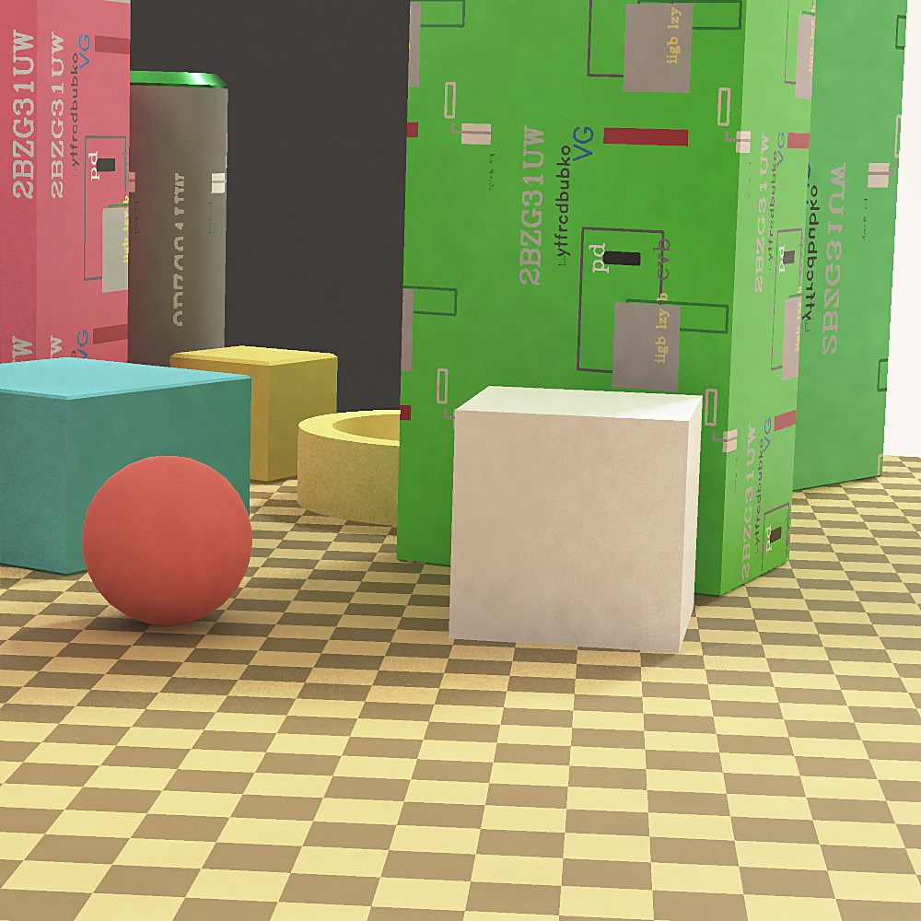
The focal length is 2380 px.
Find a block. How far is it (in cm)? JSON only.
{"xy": [575, 518], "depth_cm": 54.6}
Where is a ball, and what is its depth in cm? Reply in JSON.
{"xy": [167, 540], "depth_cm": 54.0}
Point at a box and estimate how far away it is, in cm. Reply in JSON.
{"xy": [99, 436], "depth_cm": 62.1}
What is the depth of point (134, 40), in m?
1.23
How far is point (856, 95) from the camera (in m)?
0.80
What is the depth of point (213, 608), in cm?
55.4
